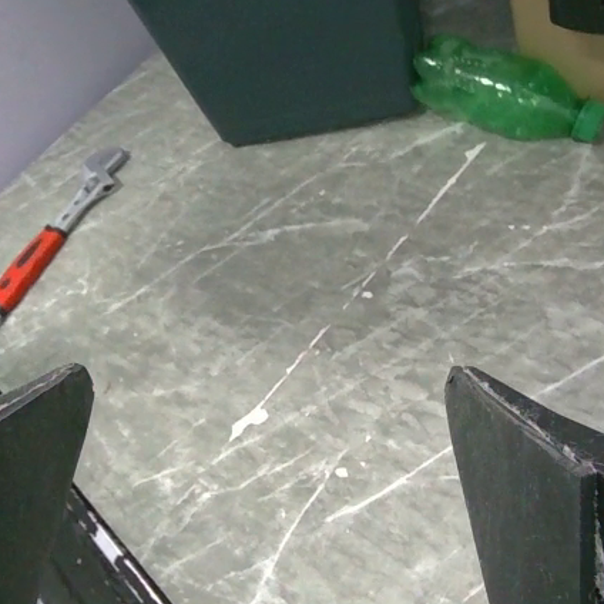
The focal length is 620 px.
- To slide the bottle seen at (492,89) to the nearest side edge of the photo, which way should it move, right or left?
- right
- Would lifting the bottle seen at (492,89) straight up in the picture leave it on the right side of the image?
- yes
